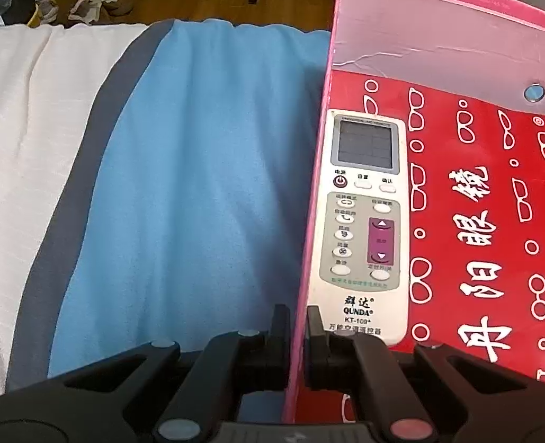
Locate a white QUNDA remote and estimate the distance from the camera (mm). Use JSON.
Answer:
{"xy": [362, 224], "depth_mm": 210}

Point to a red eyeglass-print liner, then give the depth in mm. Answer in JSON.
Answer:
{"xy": [526, 214], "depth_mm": 214}

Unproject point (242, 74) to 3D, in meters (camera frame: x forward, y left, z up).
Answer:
(0.296, 0.024, 0.114)

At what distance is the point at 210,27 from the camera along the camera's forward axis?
33.3cm

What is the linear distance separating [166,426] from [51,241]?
0.20m

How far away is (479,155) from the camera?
9.37 inches

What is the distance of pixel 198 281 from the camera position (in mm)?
213

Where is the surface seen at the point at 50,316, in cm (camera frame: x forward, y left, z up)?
(19.8, 12.8, -5.3)

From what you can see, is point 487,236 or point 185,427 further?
point 487,236

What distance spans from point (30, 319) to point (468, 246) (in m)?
0.26

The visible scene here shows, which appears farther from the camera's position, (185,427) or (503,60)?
(503,60)

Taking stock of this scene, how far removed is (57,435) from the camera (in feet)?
0.18

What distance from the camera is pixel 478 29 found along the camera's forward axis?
0.731ft

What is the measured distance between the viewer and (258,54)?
30.9 centimetres

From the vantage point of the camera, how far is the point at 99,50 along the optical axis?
12.40 inches

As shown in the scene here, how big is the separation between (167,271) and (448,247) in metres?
0.16

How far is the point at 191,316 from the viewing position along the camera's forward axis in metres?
0.20

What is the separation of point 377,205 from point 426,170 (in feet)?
0.15

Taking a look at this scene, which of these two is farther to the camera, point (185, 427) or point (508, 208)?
point (508, 208)
